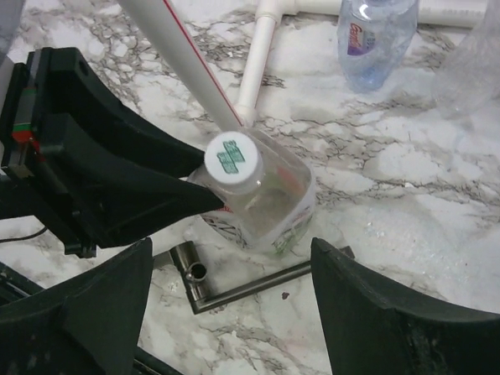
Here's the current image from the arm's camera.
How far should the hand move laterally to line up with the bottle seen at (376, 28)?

Right: 11.2 cm.

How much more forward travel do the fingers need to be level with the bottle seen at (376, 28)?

19.0 cm.

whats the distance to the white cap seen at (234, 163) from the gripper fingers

4.8 cm.

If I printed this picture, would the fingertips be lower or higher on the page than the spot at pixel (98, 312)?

Higher.

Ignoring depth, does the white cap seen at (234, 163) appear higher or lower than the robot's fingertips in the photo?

Higher.

